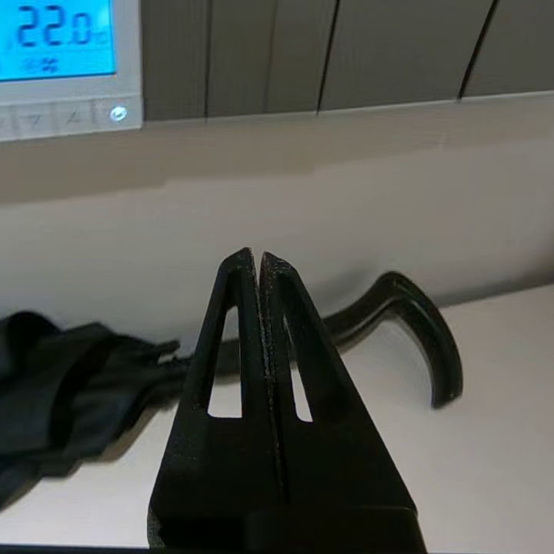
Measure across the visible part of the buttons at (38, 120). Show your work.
Actual size ≈ 1.5 cm
Endpoints: (15, 122), (54, 119)
Size in the image = √((54 - 15)² + (122 - 119)²) = 39 px
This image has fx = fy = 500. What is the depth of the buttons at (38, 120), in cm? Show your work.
Depth = focal length · actual size / size in the image = 500 · 1.5 / 39 = 19.2 cm
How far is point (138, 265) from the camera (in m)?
0.304
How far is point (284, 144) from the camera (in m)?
0.274
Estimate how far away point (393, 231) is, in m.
0.355
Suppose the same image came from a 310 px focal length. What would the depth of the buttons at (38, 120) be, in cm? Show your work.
Depth = focal length · actual size / size in the image = 310 · 1.5 / 39 = 11.9 cm
